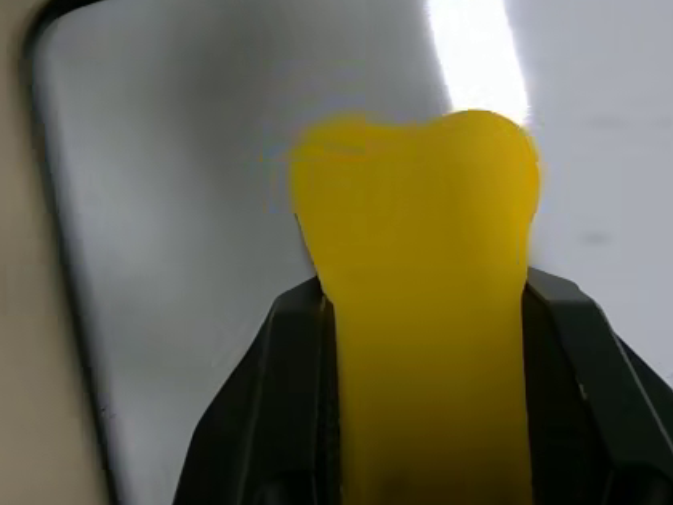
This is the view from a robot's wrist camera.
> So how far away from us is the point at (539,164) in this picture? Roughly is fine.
0.10 m
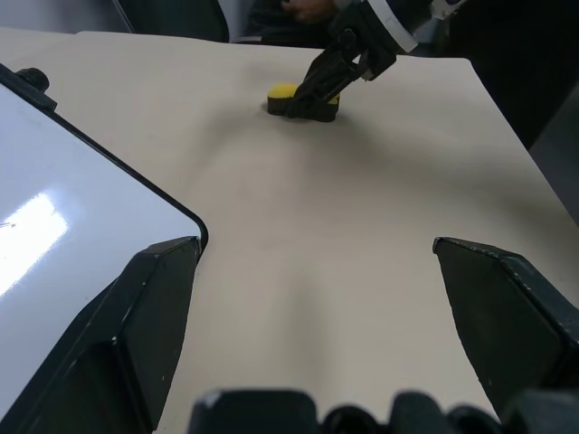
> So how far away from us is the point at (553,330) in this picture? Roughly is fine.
0.06 m
